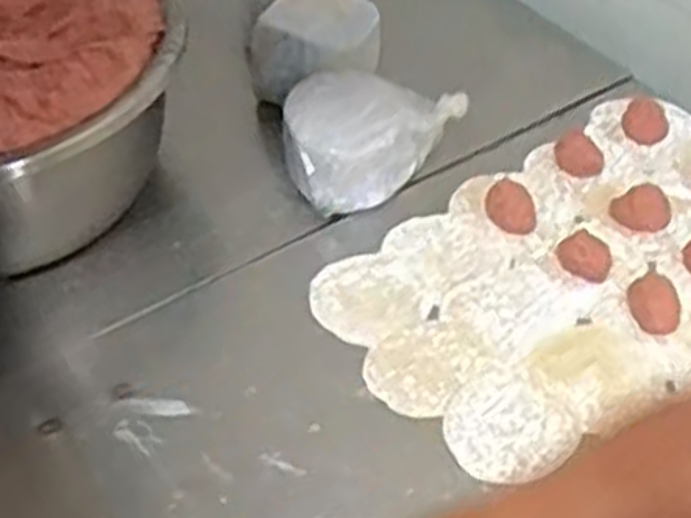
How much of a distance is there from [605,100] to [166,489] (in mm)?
439

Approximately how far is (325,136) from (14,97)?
0.20 metres

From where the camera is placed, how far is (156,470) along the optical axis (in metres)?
0.60

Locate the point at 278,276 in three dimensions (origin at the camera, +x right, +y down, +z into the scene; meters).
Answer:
(-0.043, 0.012, 0.695)

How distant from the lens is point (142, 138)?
2.229 feet

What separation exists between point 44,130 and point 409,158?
24.9 cm

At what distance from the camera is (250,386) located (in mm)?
640

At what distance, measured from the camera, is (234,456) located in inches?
23.77

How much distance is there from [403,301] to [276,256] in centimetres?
9.5

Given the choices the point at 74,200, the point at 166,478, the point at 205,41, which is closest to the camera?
the point at 166,478

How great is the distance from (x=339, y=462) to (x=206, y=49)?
0.56 m

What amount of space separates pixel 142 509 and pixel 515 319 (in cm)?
24.7

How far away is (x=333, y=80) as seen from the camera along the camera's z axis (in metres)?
0.75

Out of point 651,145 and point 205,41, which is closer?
point 651,145

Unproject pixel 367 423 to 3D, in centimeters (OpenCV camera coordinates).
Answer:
(1.2, 9.4, 61.6)

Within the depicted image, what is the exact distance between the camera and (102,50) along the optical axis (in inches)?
25.18

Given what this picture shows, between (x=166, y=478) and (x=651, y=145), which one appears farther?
(x=651, y=145)

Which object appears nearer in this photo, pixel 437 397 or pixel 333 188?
pixel 437 397

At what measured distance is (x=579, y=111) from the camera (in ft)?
2.64

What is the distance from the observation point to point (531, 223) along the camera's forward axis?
0.71m

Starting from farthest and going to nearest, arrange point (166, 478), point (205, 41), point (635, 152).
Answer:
point (205, 41) > point (635, 152) > point (166, 478)

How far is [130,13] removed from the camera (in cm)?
67.6

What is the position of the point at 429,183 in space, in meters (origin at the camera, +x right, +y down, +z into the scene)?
(0.059, -0.053, 0.753)
